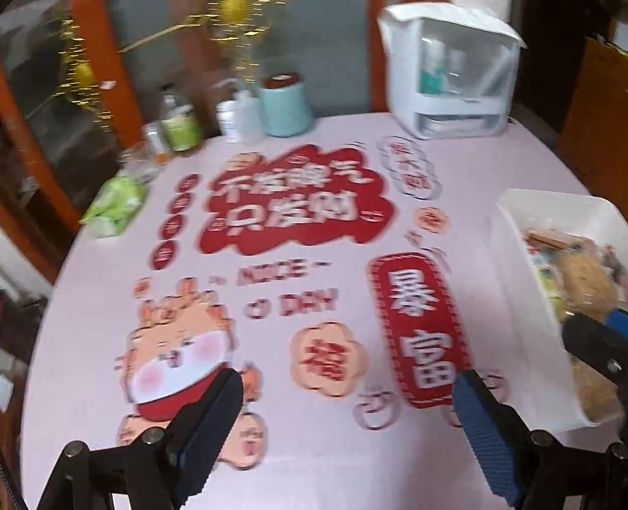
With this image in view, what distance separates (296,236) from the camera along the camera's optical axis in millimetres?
461

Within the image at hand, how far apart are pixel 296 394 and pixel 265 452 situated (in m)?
0.073

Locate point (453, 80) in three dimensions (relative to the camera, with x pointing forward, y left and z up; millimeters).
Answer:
(517, -270, 369)

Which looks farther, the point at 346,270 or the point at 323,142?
the point at 323,142

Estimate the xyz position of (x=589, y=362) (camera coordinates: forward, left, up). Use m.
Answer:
(0.082, -0.110, -0.040)

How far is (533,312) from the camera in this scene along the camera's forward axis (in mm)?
271

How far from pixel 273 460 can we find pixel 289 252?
277mm

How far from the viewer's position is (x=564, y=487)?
39 mm

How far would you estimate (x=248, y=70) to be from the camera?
0.645m

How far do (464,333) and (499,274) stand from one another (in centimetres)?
10.9

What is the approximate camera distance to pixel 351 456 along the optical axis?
0.844 ft

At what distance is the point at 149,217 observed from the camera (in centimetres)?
56.3

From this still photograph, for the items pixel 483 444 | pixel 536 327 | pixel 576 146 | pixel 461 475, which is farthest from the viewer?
pixel 576 146

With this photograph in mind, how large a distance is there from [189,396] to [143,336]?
0.126m

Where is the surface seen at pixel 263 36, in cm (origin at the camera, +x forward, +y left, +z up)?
(59.0, 12.9, 51.8)

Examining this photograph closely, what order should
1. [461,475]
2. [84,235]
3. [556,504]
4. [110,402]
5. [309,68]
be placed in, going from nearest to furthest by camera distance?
[556,504] → [461,475] → [110,402] → [84,235] → [309,68]

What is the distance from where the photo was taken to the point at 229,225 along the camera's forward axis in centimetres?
50.2

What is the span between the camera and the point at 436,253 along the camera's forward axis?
0.407m

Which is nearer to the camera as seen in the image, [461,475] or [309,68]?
[461,475]

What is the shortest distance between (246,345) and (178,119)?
1.806ft

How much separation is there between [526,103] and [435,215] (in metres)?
3.125

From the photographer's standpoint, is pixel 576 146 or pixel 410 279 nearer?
pixel 410 279

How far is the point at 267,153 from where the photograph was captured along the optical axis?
63.9 cm
